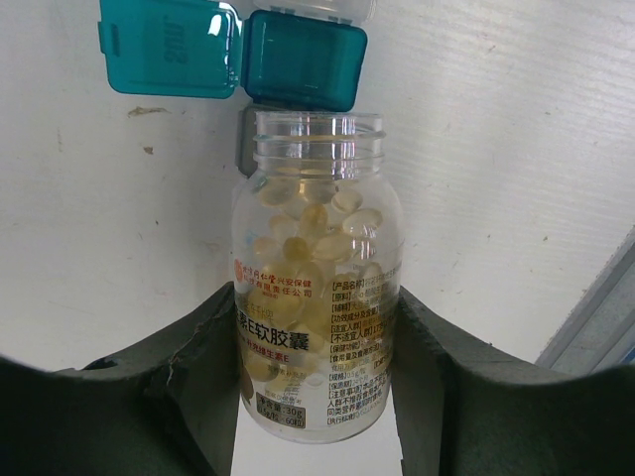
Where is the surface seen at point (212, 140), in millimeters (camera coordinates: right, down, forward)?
(-44, -42, 162)

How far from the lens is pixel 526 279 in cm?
20.5

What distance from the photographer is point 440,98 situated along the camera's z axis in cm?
15.5

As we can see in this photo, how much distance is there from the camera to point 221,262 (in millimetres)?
195

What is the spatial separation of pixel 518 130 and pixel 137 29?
0.146m

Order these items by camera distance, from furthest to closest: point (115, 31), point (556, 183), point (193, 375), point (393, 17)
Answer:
point (556, 183) > point (393, 17) > point (115, 31) > point (193, 375)

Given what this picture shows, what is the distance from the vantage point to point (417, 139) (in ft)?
0.537

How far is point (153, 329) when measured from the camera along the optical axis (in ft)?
0.718

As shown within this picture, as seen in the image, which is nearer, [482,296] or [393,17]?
[393,17]

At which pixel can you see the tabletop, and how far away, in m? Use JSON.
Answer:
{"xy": [516, 119], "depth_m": 0.160}

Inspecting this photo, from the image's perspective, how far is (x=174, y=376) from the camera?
0.071 meters

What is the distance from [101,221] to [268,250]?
4.86 inches

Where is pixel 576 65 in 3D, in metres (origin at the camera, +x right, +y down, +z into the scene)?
(0.100, -0.068, 0.149)

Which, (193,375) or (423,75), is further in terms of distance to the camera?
(423,75)

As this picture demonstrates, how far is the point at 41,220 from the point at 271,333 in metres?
0.145

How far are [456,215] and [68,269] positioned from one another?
0.637 feet

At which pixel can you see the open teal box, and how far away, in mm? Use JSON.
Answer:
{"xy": [303, 59], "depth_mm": 126}

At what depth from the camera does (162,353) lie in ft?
0.258

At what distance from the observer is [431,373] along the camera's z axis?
0.272 feet

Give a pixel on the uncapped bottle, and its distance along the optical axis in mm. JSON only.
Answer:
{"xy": [317, 228], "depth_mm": 94}
